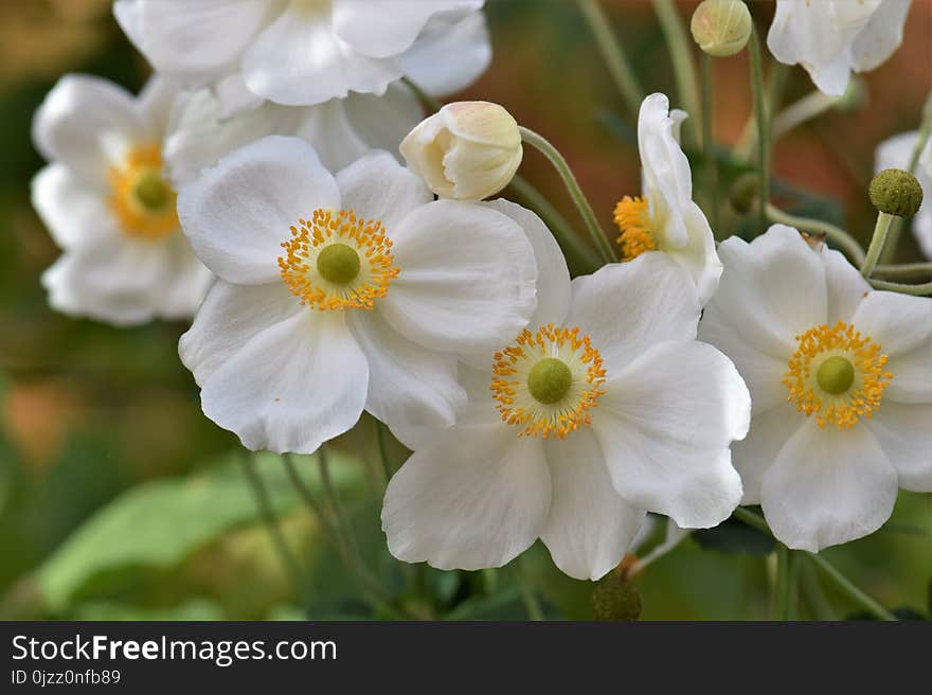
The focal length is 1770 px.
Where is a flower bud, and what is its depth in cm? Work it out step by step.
Location: (465, 149)
Edge pixels: (404, 156), (520, 143)
Span in pixels = √((520 - 404)² + (156 - 143)²) = 117 px
True span ≈ 1.9 cm
Distance from the camera = focal length · true span / span in pixels = 1770 · 1.9 / 117 = 28.7 cm
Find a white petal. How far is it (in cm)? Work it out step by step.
Location: (675, 432)
Edge pixels: (666, 343), (683, 526)
Span in pixels = √((683 - 666)² + (526 - 343)²) = 184 px
True span ≈ 2.9 cm
Distance from the camera = focal length · true span / span in pixels = 1770 · 2.9 / 184 = 27.9 cm
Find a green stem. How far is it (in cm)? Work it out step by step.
Location: (760, 127)
Edge pixels: (754, 28), (765, 229)
Span in pixels = √((765 - 754)² + (229 - 28)²) = 201 px
True span ≈ 3.5 cm
Distance from the camera = focal length · true span / span in pixels = 1770 · 3.5 / 201 = 30.8 cm
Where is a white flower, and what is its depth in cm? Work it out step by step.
Location: (576, 431)
Edge pixels: (395, 555), (700, 342)
Span in pixels = √((700 - 395)² + (555 - 342)²) = 372 px
True span ≈ 6.1 cm
Distance from the camera = focal length · true span / span in pixels = 1770 · 6.1 / 372 = 29.0 cm
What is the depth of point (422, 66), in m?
0.351
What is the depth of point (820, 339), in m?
0.300
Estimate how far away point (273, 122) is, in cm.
33.2
